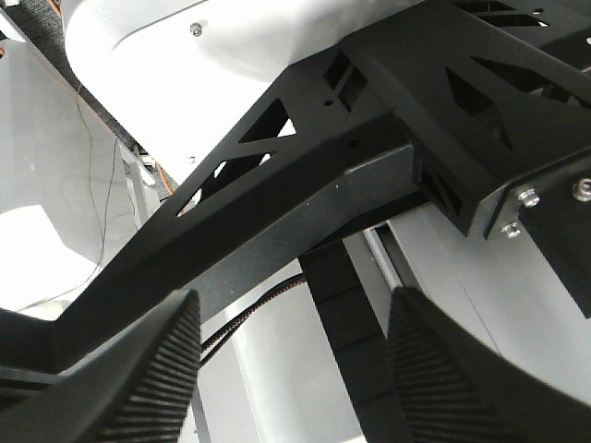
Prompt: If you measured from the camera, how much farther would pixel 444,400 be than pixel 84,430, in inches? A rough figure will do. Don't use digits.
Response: One inch

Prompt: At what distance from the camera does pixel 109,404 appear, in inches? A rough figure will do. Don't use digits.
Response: Three inches

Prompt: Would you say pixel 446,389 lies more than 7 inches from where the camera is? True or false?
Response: False

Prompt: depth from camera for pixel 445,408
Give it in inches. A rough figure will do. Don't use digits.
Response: Three inches

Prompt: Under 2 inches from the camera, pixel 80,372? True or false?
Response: False

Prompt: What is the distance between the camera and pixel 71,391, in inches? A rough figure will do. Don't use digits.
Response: Three inches

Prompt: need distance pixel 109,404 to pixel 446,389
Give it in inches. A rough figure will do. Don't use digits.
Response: Two inches

